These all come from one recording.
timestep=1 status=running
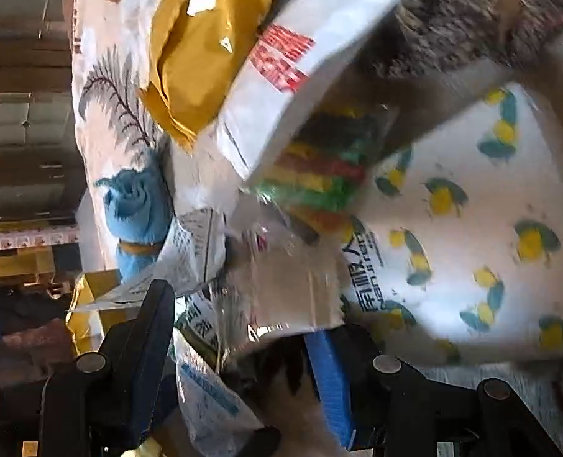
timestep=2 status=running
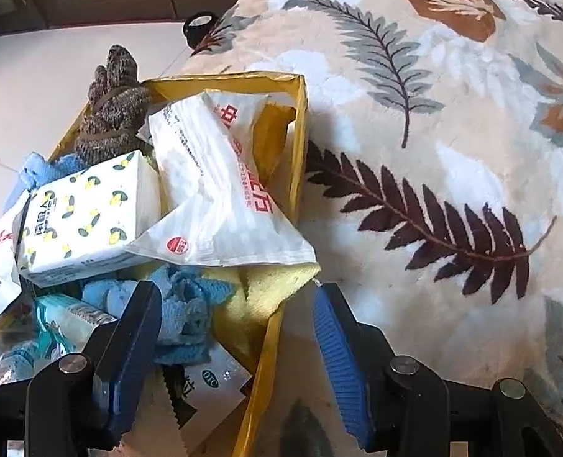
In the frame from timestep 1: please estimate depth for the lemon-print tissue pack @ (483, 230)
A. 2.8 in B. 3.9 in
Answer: A
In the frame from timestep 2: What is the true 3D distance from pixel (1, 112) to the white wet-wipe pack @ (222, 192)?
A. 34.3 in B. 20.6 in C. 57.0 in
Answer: C
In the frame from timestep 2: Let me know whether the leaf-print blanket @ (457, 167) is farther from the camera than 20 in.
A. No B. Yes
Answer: A
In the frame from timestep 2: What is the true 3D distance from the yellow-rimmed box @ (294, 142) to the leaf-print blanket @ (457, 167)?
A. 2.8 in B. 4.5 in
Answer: B
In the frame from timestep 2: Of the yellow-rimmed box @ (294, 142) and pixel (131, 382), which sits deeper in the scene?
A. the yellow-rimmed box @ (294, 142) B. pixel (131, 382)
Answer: A
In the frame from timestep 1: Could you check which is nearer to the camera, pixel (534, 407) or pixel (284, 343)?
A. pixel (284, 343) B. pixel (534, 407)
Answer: B
